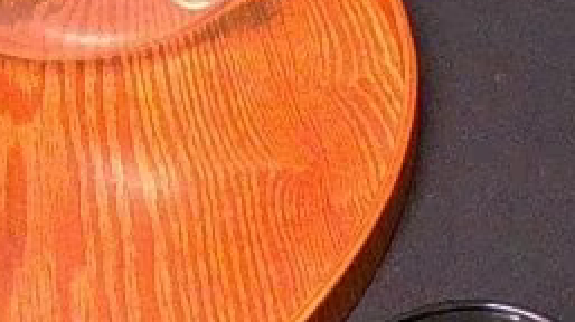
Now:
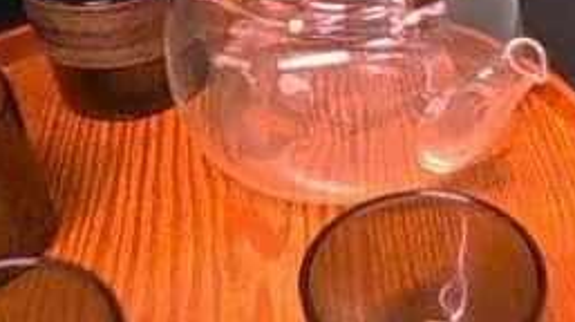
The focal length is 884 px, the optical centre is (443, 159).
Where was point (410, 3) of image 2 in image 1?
out of view
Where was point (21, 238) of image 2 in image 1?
out of view
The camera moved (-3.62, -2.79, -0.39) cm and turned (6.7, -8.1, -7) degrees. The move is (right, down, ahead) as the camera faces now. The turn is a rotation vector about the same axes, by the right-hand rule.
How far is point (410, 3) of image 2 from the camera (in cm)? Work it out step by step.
In image 1: out of view, so can't triangulate
Depth ≈ 28.9 cm
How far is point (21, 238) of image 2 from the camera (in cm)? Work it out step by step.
In image 1: out of view, so can't triangulate
Depth ≈ 30.9 cm
